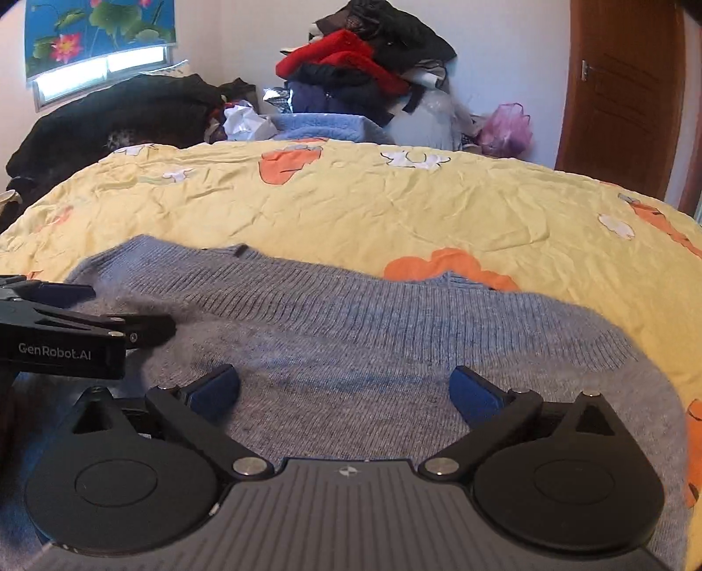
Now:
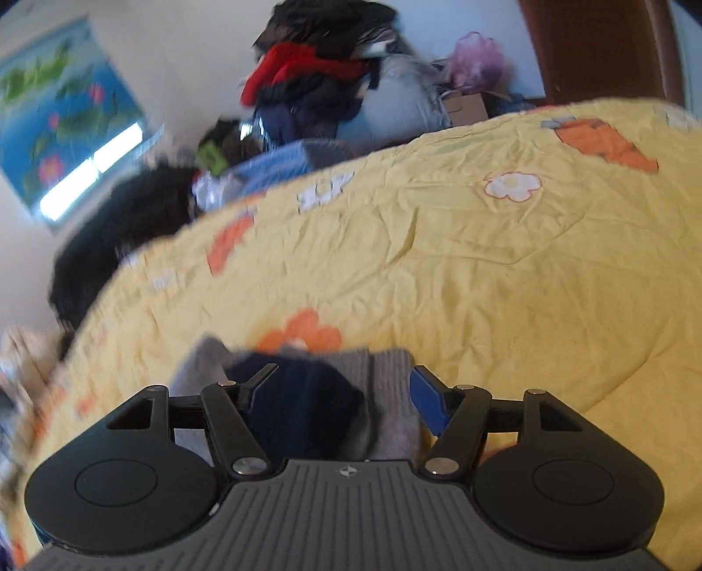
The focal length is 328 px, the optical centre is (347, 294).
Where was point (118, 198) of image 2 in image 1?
[139, 86]
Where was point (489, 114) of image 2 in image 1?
hidden
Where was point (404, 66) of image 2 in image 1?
[445, 105]
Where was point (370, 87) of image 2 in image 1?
[405, 108]
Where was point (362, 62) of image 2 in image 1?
[407, 84]
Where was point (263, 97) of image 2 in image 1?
[304, 71]
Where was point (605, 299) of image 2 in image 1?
[700, 321]
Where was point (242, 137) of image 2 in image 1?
[265, 98]
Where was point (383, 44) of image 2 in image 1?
[434, 77]
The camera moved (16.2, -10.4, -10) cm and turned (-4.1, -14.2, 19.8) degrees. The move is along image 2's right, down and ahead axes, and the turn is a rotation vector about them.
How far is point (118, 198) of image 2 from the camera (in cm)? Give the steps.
Same point in image 1: (139, 86)
Lens distortion: too large to triangulate
Depth ≈ 80.0 cm
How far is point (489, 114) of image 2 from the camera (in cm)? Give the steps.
Same point in image 1: hidden, so can't triangulate
Depth ≈ 140.2 cm
